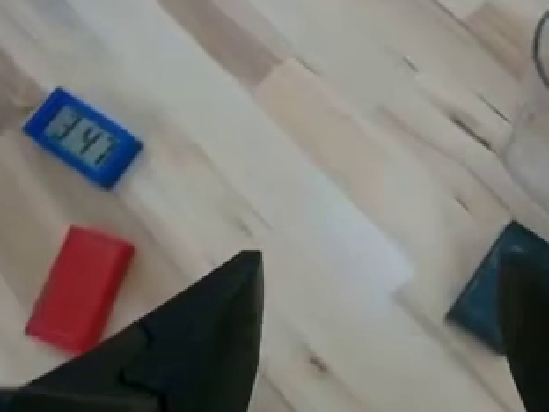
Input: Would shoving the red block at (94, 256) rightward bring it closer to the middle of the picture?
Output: yes
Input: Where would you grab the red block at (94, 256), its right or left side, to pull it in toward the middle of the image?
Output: right
